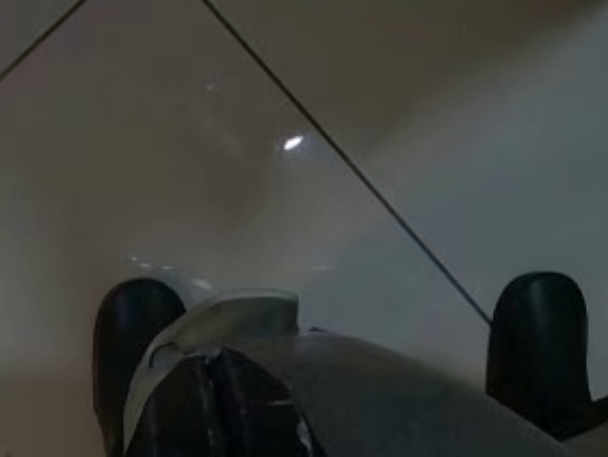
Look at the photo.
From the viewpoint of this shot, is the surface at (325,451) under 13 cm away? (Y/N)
Y

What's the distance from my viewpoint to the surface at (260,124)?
The surface at (260,124) sits 62.0 cm from the camera.

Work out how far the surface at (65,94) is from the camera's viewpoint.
Measured from the camera, the surface at (65,94) is 59.1 cm away.

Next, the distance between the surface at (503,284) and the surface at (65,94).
The distance of the surface at (503,284) from the surface at (65,94) is about 33.4 cm.

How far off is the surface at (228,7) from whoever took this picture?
The z-distance from the camera to the surface at (228,7) is 61.7 cm.

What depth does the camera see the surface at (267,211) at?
Along the camera's viewing axis, the surface at (267,211) is 61.9 cm out.

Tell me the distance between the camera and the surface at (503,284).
Measured from the camera, the surface at (503,284) is 65.9 cm away.

